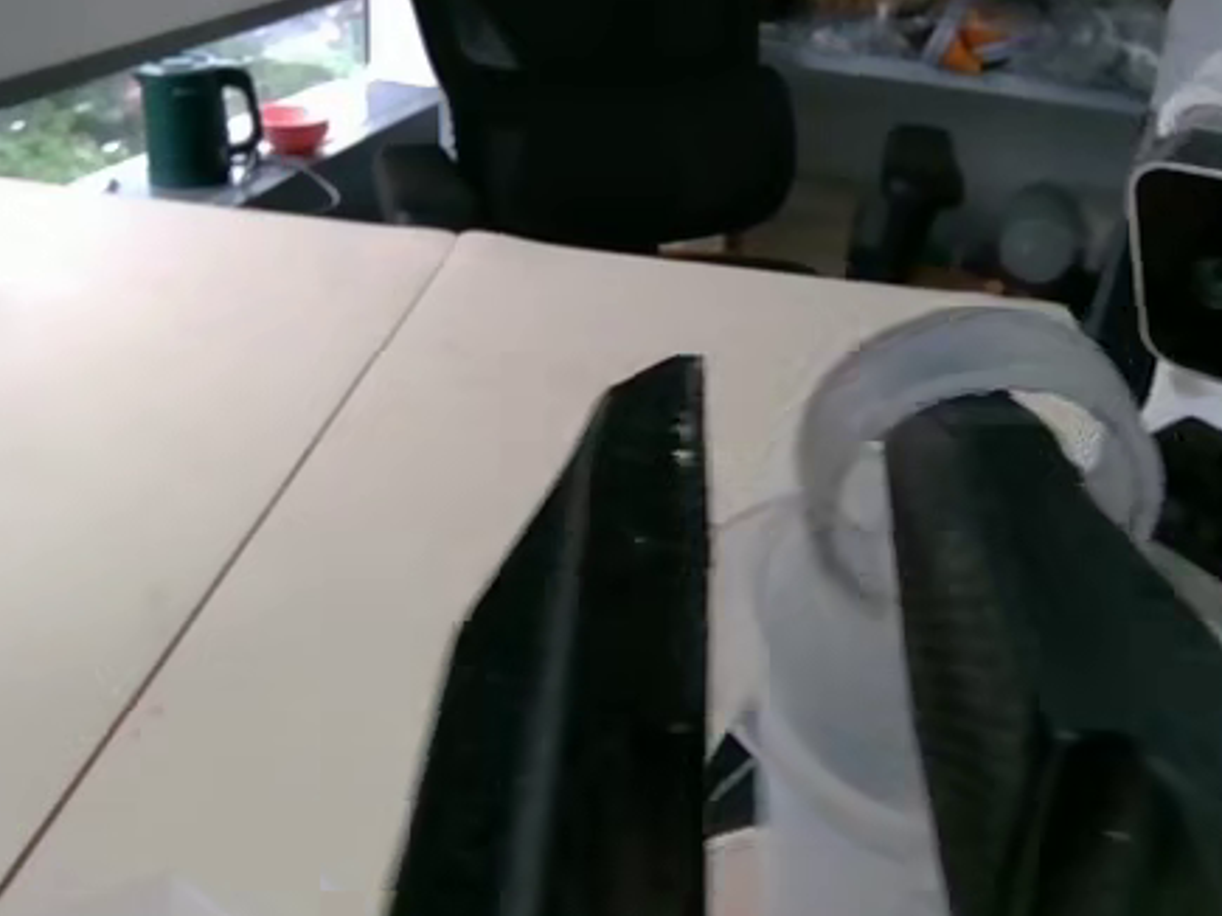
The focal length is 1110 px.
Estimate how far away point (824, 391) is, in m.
0.100
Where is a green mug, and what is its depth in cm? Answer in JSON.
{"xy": [184, 102], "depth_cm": 133.1}
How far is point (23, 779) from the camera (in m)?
0.313
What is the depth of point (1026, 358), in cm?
11.1
